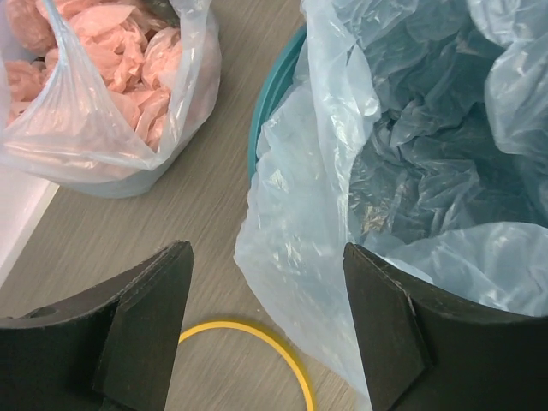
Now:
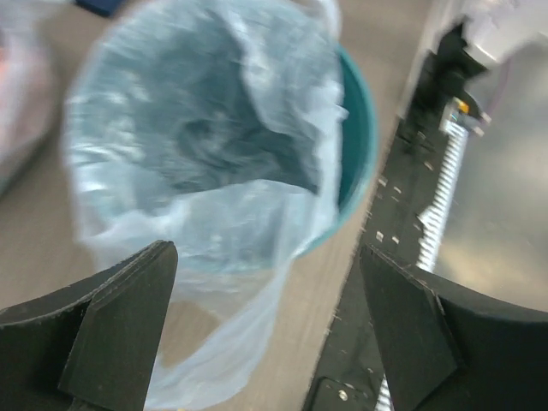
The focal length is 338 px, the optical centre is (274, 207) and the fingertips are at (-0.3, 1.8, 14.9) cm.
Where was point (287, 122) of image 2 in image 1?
[532, 142]
